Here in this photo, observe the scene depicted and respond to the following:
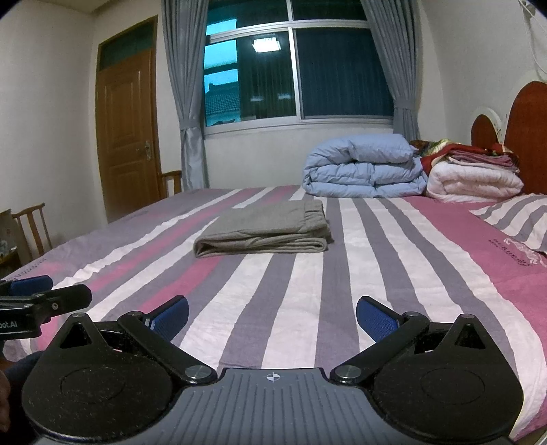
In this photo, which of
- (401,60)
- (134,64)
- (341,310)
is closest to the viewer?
(341,310)

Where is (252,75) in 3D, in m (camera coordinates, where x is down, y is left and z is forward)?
(-1.320, 0.177, 1.771)

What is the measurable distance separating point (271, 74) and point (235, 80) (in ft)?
1.006

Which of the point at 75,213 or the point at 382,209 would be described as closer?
the point at 382,209

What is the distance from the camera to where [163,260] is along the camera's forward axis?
531mm

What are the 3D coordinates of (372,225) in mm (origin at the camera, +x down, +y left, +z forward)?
(-33, -259, 636)

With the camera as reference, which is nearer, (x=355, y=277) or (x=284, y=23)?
(x=355, y=277)

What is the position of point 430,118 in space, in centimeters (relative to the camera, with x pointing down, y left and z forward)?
(-94.5, -124.4, 158.6)

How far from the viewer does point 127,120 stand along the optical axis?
1.890 metres

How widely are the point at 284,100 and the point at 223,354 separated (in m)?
1.974

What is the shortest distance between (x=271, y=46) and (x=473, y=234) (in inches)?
79.04

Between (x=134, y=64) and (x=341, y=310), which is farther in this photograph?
(x=134, y=64)

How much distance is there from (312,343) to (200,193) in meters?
1.323

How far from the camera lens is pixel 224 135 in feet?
6.260

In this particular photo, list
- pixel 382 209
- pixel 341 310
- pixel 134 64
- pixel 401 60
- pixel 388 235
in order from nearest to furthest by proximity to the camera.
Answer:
1. pixel 341 310
2. pixel 388 235
3. pixel 382 209
4. pixel 401 60
5. pixel 134 64

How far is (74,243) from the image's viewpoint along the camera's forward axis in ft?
2.285

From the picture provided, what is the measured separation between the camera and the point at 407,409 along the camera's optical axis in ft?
0.129

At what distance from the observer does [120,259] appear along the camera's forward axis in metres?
0.560

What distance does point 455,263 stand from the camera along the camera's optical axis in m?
0.387

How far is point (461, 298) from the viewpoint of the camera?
11.37 inches

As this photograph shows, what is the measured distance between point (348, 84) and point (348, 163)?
115.1 centimetres

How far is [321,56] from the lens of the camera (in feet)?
5.394

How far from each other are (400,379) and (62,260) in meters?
0.825
